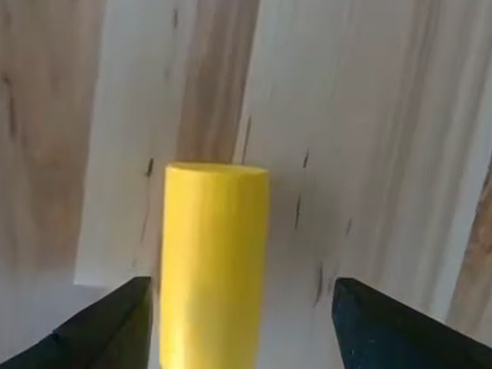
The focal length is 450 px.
- planar gripper move to the yellow block located at (213,270): 1 centimeter left, then 0 centimeters up
- camera depth of the yellow block located at (213,270): 12 centimeters
